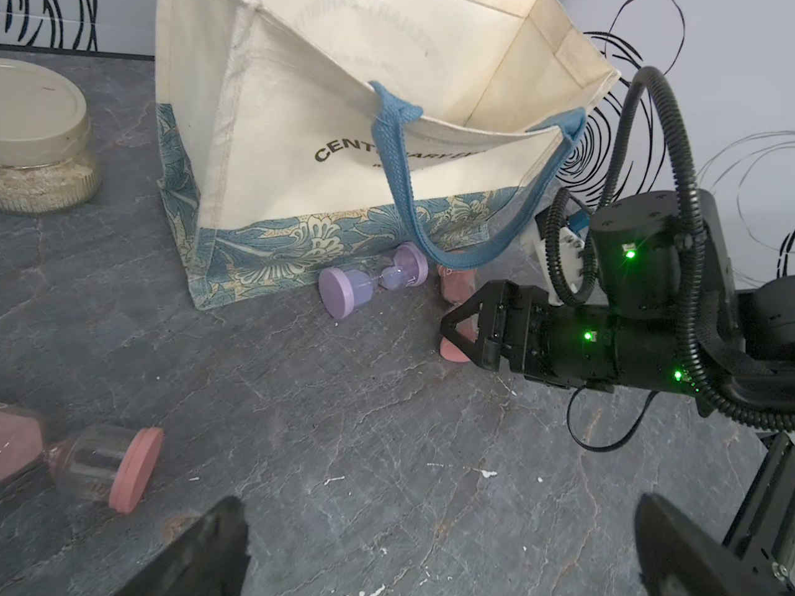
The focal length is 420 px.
In the wrist view, the vertical jog that puts the tool tip in line with the canvas bag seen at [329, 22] is 10.6 cm up.
Horizontally, the canvas bag is offset from the gripper to the left.
Projected onto the approach axis, the distance from the fingertips to the canvas bag comes to 34.0 cm.
